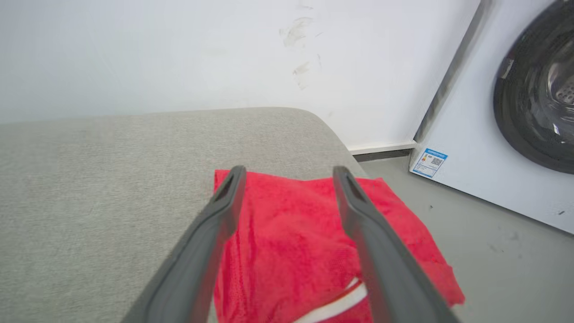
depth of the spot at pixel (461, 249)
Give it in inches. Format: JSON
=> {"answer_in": 27.5}
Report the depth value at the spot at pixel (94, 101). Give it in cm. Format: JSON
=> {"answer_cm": 51.7}
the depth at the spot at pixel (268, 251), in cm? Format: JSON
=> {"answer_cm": 17.4}
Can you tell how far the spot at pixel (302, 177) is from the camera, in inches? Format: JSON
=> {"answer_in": 11.4}
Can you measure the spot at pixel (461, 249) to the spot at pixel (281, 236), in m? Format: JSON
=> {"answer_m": 0.814}
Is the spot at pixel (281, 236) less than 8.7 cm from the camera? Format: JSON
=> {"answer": false}
